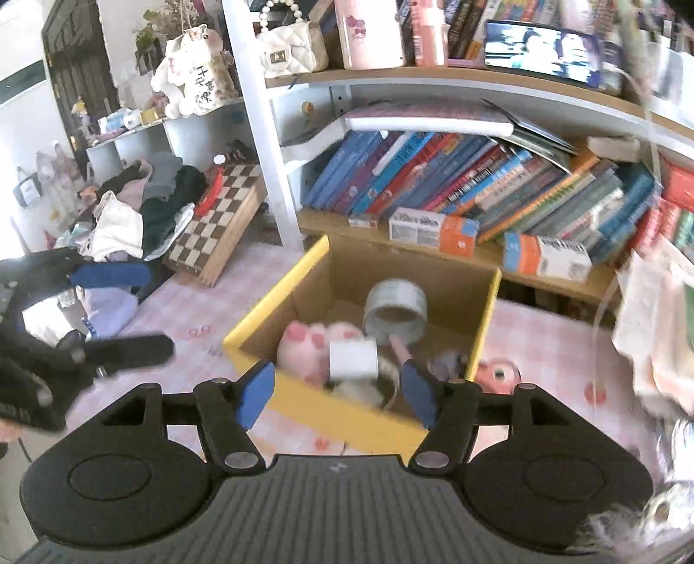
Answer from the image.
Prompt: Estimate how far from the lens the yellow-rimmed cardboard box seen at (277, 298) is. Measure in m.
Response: ~0.377 m.

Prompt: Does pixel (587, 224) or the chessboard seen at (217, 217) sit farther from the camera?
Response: The chessboard seen at (217, 217).

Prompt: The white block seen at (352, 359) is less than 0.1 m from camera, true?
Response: No.

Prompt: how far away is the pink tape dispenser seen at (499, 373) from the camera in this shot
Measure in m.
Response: ~0.368 m.

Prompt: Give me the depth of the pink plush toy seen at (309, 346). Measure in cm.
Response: ~36.1 cm.

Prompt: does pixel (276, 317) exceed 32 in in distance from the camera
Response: No.

